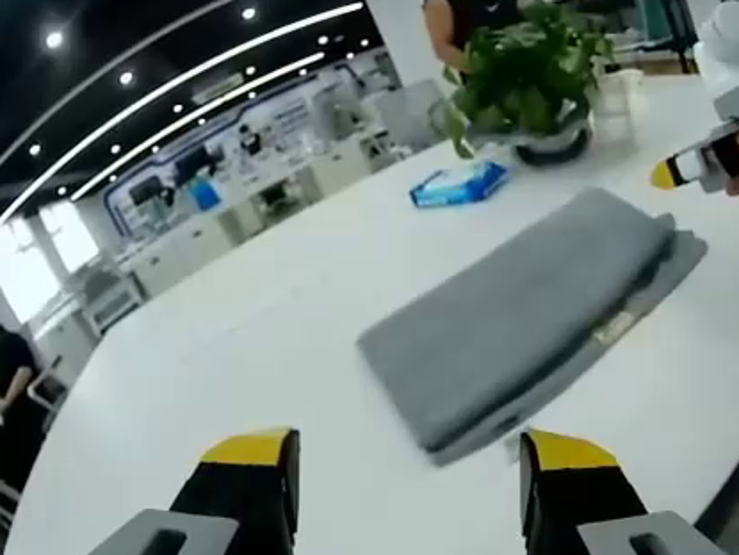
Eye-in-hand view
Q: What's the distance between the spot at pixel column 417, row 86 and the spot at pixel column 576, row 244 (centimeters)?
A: ~239.0 cm
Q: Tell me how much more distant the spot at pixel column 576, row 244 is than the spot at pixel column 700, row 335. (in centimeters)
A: Depth difference is 13.2 cm.
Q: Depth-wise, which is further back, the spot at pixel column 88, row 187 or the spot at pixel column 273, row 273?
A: The spot at pixel column 88, row 187, I'd say.
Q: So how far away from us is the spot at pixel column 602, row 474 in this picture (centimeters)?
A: I'd say 7.3 cm.
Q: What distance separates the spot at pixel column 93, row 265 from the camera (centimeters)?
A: Roughly 220.9 cm from the viewpoint.
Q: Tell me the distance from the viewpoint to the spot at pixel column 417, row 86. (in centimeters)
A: It's 235.0 cm away.
